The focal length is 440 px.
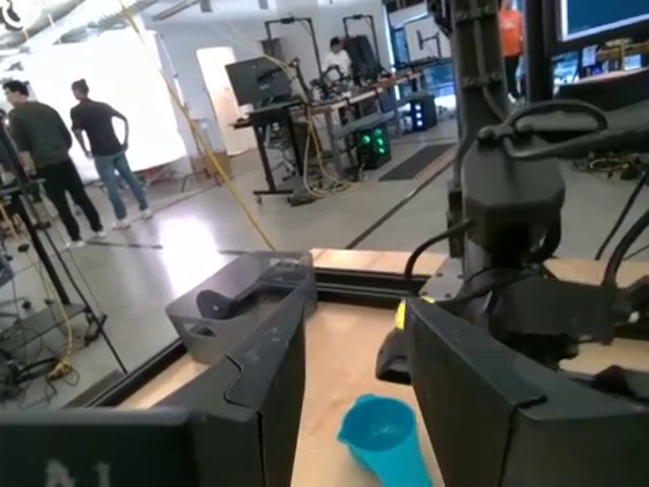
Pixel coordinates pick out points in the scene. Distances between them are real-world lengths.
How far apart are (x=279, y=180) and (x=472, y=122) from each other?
15.806 ft

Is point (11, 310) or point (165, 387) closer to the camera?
point (165, 387)

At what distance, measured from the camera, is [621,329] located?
46.0 centimetres

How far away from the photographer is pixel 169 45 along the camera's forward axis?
531.6cm

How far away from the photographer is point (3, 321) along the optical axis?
284.5 centimetres

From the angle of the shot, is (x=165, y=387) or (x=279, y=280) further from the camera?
(x=279, y=280)

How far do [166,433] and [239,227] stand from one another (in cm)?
422.1

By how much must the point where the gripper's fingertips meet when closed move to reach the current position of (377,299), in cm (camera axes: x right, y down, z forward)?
(6.8, 6.0, 51.5)

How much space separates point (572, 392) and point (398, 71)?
6.016 metres

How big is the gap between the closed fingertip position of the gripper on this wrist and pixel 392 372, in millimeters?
197

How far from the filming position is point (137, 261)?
3.918 m

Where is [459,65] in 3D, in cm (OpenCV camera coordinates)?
(11.9, -15.8, 39.2)

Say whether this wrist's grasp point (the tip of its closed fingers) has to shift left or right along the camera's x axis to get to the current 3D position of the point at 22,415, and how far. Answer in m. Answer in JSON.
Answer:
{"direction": "left", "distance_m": 0.031}

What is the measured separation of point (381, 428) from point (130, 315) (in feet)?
9.312

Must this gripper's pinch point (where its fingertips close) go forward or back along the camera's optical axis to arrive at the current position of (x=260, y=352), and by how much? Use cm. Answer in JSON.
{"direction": "back", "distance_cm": 3.5}

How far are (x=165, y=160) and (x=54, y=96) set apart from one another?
4.493 ft

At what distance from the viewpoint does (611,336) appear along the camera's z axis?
0.249 metres

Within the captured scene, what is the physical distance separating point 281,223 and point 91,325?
1825mm

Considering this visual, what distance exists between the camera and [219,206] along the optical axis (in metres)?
5.061

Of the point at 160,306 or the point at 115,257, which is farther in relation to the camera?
the point at 115,257

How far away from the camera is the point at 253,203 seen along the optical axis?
495.1cm

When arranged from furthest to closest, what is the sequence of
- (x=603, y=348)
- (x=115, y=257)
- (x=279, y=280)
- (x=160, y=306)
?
(x=115, y=257) > (x=160, y=306) > (x=279, y=280) > (x=603, y=348)

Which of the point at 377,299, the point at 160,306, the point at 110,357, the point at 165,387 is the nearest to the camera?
the point at 165,387

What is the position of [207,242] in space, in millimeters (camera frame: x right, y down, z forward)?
(-1077, -6, 3990)

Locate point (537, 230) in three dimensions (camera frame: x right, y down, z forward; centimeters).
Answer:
(13.7, -0.8, 28.5)

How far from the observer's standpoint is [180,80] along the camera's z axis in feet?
17.831

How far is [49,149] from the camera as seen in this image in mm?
3420
